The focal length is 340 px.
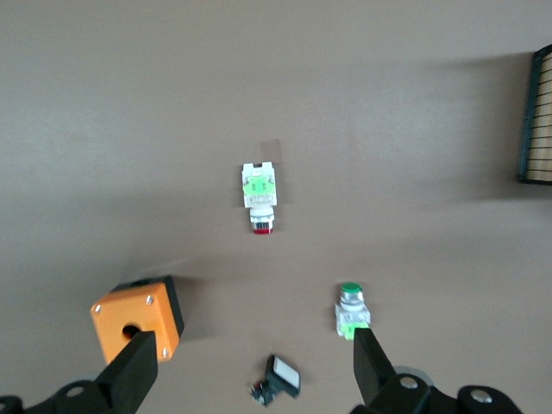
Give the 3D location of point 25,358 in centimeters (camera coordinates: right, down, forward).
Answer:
(-32.2, 18.8, 42.2)

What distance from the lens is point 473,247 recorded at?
1.410 feet

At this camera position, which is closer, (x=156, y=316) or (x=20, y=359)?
(x=156, y=316)

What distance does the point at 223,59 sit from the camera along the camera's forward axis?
37.9cm

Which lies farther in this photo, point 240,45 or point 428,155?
point 428,155

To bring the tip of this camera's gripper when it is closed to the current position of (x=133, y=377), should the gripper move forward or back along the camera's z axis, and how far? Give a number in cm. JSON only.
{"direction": "back", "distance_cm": 4.0}

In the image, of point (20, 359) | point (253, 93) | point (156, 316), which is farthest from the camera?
point (20, 359)

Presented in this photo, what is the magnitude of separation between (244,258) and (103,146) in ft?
0.69

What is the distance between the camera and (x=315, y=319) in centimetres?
43.4

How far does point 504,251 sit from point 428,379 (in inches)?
7.90

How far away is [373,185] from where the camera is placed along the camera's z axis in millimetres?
411

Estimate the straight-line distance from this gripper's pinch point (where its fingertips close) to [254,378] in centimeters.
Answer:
32.3

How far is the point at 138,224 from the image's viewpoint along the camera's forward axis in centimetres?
40.3

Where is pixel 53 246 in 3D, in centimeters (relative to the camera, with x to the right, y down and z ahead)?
(-27.4, 4.3, 40.2)

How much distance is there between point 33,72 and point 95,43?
0.08 m

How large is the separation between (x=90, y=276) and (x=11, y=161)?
0.16 metres

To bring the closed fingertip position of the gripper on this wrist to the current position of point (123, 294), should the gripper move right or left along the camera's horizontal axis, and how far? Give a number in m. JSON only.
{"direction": "left", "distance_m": 0.162}

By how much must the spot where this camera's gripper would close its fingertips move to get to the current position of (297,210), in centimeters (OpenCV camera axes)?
(3.3, -6.3, 24.7)

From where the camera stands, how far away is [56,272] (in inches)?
16.02

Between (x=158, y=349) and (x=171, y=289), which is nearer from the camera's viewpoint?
(x=158, y=349)

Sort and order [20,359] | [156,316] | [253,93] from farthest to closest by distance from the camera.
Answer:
[20,359]
[253,93]
[156,316]

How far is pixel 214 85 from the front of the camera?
38.3 cm

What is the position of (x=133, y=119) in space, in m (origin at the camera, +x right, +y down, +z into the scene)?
(-0.168, -0.105, 0.384)

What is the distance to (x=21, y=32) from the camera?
1.192 feet

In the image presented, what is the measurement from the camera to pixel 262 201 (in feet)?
1.25

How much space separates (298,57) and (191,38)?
12.3 centimetres

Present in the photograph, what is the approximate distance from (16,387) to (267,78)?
1.644 feet
